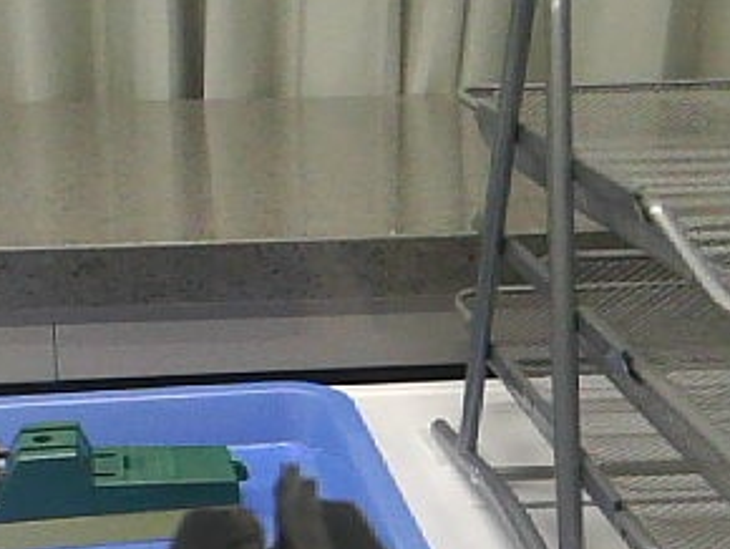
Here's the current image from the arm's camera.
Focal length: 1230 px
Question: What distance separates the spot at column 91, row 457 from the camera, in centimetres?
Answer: 57.5 centimetres

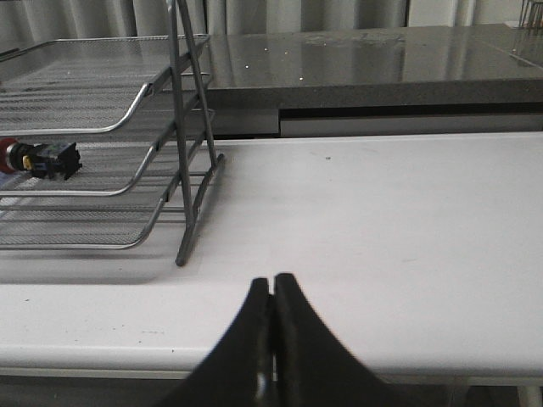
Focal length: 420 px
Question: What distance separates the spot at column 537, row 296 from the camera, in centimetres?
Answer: 38.9 centimetres

